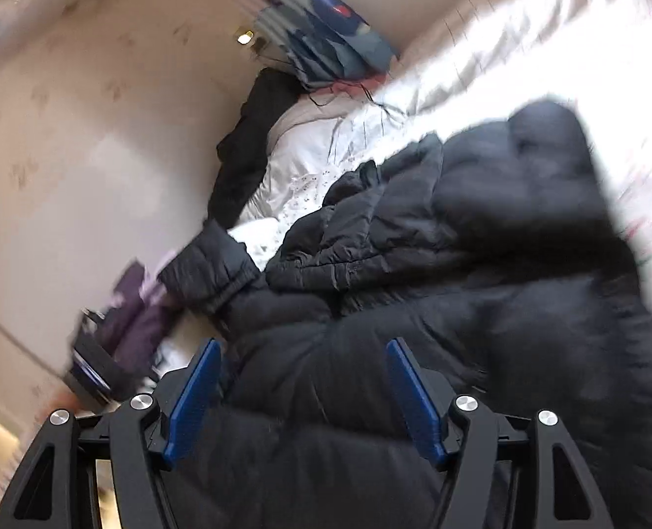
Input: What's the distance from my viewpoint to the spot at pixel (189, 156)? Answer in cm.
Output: 106.8 cm
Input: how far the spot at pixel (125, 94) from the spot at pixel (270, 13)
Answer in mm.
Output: 688 mm
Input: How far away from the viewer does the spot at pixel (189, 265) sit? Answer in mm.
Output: 606 mm
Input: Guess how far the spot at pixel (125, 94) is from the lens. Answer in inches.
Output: 35.8 in
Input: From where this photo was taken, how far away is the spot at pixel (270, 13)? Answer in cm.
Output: 73.4 cm
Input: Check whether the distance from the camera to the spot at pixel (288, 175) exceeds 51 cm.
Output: yes
